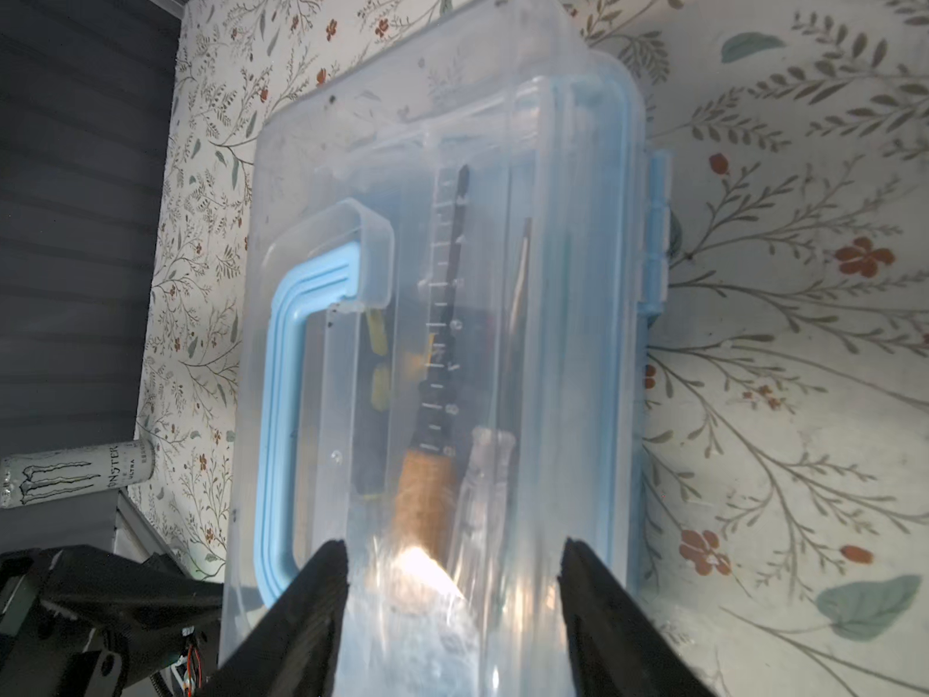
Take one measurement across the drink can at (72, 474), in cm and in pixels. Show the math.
Actual size ≈ 5.5 cm
Edges: (68, 449), (76, 495)
Size in pixels = √((76 - 68)² + (495 - 449)²) = 47 px
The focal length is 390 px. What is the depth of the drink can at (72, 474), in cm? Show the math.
Depth = focal length × actual size / size in pixels = 390 × 5.5 / 47 = 45.6 cm
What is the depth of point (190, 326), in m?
0.504
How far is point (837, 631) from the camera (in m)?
0.145
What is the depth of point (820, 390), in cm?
15.2
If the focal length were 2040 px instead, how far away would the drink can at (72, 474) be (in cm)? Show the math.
Depth = focal length × actual size / size in pixels = 2040 × 5.5 / 47 = 238.7 cm
